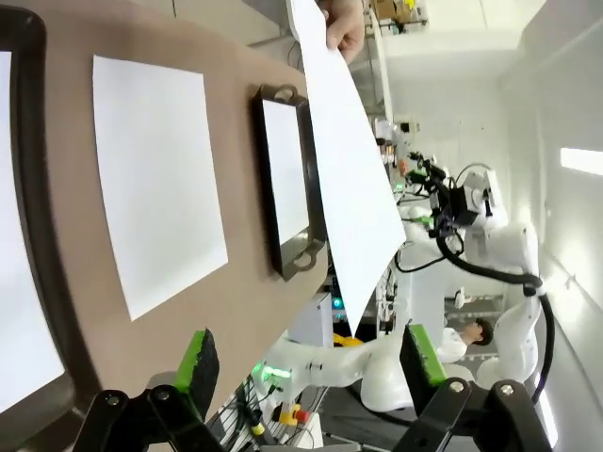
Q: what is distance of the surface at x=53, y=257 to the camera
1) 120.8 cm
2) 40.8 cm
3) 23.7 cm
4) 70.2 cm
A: 3
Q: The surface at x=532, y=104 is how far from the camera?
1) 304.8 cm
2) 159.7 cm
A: 1
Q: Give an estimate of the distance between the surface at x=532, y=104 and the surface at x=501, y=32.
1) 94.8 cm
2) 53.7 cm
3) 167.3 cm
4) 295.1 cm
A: 1
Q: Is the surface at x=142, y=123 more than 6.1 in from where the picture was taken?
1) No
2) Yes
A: 2
